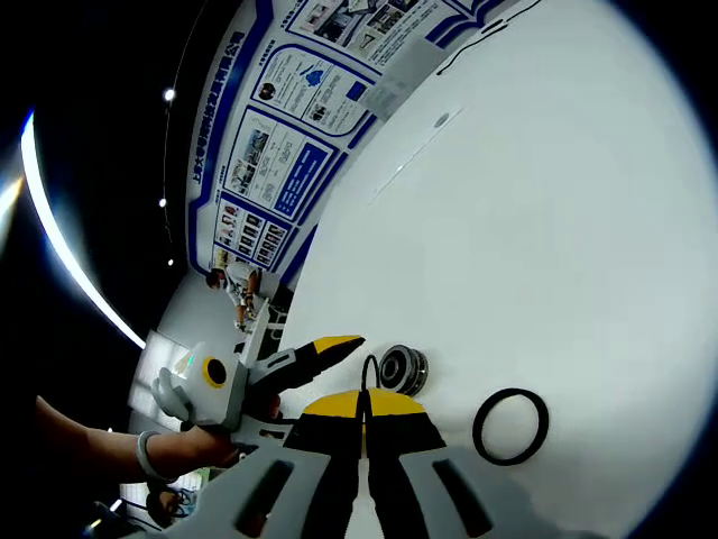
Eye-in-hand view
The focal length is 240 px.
Question: Given 0.1 meters, is the spot at pixel <443, 240> nearer the camera than that? Yes or no?
Answer: no

Question: is the spot at pixel <347, 361> nearer to camera compared to the spot at pixel <229, 410>
Yes or no?
Answer: no

Question: From where this photo was taken, how far away is the spot at pixel <307, 111>? Measure in metres. Number only.
Answer: 1.723

Question: The spot at pixel <213, 418> and the spot at pixel <296, 280>: which is further from the camera?
Answer: spot at pixel <296, 280>

Question: Is the spot at pixel <445, 270> at less than 0.3 meters from the camera? Yes or no?
Answer: yes

Question: dist the spot at pixel <347, 361> to the spot at pixel <443, 240>? Measure in metres. Number only.
Answer: 0.184

